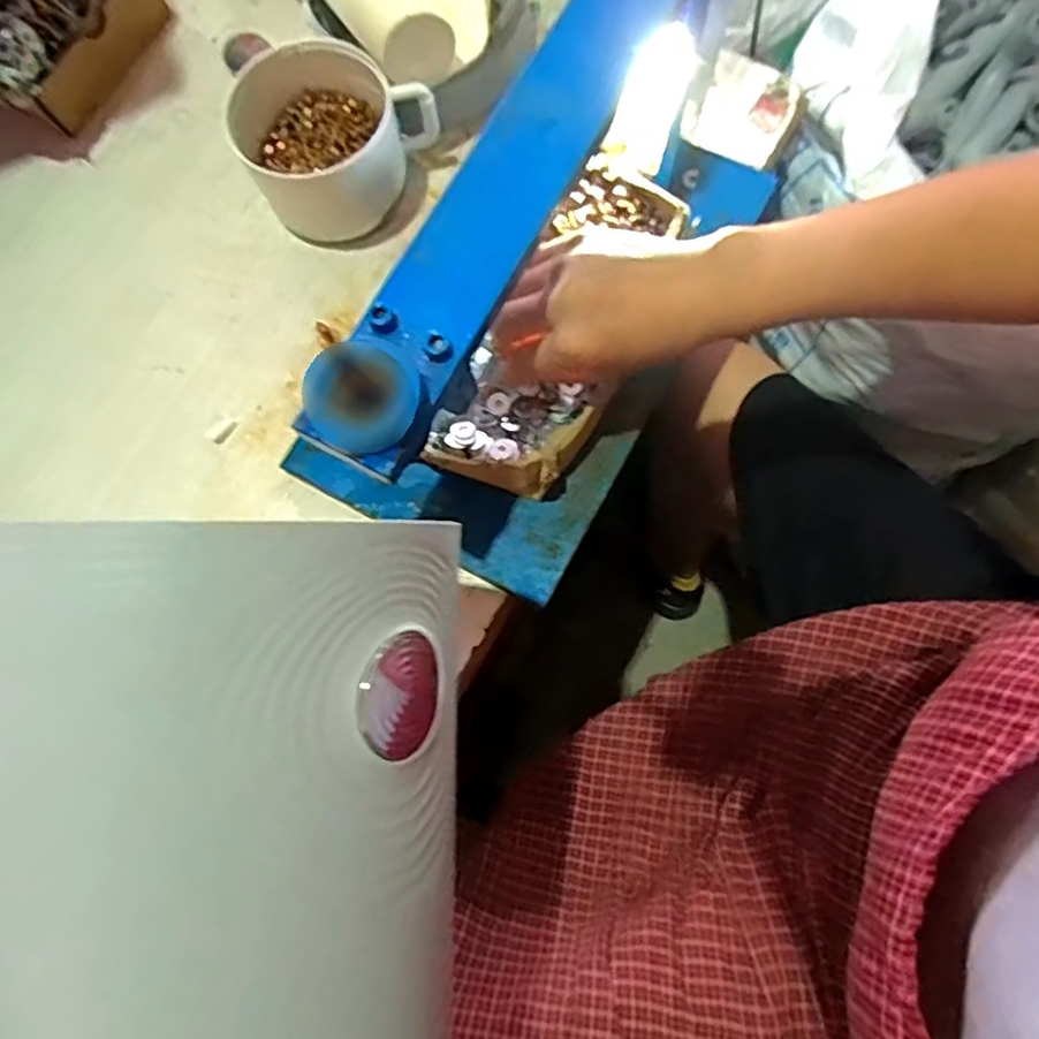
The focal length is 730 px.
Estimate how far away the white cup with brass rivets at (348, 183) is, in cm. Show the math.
Edge pixels: (226, 130), (439, 130)
Real span ~ 15.1 cm
Apparent span = 439 - 226 = 213 px
Depth = focal length * real span / apparent span = 730 * 15.1 / 213 = 51.8 cm
